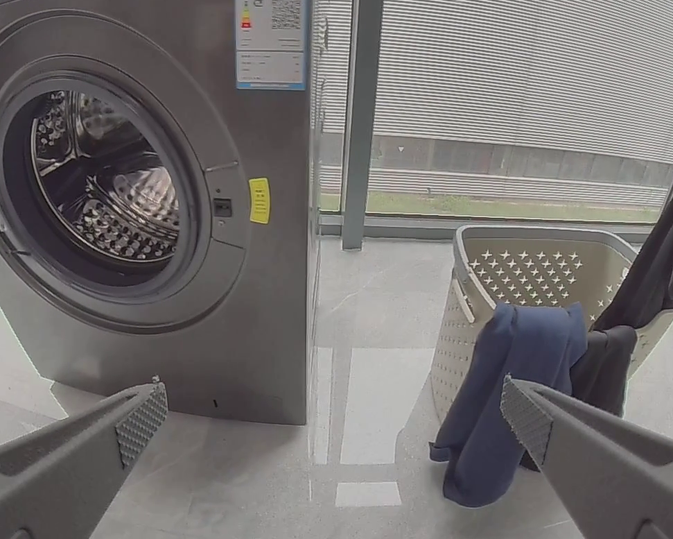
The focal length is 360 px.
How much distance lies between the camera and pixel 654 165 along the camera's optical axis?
1.188 m

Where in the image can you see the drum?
(97,180)

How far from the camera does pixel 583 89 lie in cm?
99.8

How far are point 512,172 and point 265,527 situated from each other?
1.270 meters

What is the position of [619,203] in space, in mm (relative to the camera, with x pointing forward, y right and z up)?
(1301, 1234, 238)

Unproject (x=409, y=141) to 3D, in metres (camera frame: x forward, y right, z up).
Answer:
(1.124, 0.247, 0.419)

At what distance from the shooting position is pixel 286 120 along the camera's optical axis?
0.329 m

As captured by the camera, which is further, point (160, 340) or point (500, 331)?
point (160, 340)

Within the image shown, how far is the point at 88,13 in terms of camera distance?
0.841 feet

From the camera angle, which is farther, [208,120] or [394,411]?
[394,411]

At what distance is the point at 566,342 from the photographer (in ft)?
1.334

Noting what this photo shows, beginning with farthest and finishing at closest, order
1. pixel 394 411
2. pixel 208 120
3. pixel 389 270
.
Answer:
pixel 389 270, pixel 394 411, pixel 208 120

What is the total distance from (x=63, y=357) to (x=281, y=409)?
43.4cm

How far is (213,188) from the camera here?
384 mm

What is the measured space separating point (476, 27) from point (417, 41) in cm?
19.3

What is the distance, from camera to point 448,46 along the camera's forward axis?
0.929 meters

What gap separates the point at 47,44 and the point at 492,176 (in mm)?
1295

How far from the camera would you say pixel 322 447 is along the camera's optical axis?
0.655 metres
